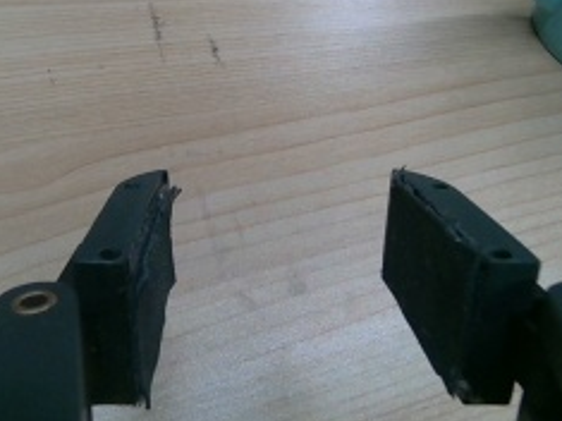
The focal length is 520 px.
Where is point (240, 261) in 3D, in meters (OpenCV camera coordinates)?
(-0.013, 0.016, 0.161)

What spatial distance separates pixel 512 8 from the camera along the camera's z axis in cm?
25.1

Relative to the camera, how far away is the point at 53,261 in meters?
0.150

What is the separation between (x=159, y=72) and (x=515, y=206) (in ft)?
0.453

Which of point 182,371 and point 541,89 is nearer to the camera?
point 182,371

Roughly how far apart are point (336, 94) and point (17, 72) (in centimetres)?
12.1

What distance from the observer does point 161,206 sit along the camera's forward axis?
92mm

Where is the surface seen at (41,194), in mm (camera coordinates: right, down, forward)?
(-77, -5, 160)

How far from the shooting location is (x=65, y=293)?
0.223 ft

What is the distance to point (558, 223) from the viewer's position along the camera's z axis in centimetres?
19.0

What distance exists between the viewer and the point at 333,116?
0.198 m

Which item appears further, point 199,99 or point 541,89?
point 541,89

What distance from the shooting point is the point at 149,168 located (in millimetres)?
172

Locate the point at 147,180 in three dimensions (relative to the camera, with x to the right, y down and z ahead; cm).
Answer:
(-2.6, -0.6, 9.7)

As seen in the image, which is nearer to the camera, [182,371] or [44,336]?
[44,336]

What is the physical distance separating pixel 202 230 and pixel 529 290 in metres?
0.106

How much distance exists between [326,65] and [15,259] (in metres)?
0.137

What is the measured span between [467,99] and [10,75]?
177 millimetres

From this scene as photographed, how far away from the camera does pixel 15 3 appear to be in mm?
199

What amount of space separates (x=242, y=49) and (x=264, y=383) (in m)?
0.130

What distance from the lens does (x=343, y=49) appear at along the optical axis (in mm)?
217

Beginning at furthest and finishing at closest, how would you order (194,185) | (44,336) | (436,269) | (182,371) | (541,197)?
(541,197)
(194,185)
(182,371)
(436,269)
(44,336)

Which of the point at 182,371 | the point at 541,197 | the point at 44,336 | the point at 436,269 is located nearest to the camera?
the point at 44,336
